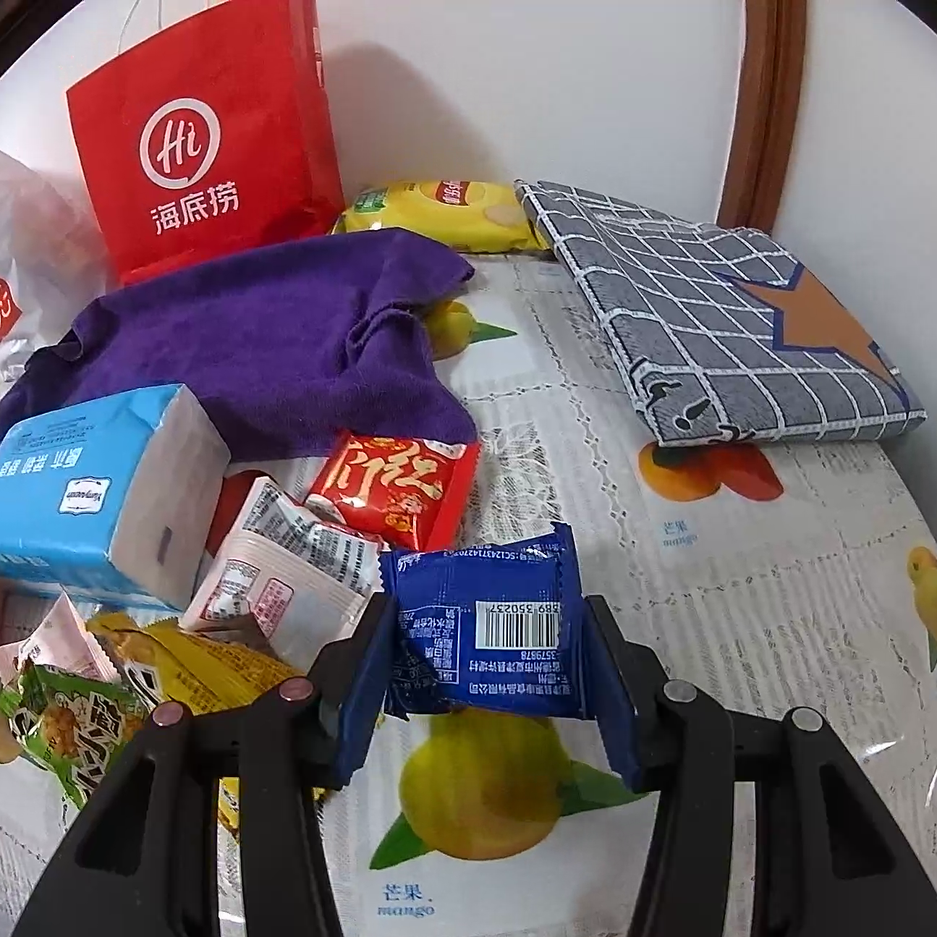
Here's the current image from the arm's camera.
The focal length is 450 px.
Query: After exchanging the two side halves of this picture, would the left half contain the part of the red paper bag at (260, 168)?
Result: No
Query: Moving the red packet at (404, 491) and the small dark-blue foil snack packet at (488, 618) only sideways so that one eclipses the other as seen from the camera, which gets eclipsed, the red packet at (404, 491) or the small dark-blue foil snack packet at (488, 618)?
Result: The red packet
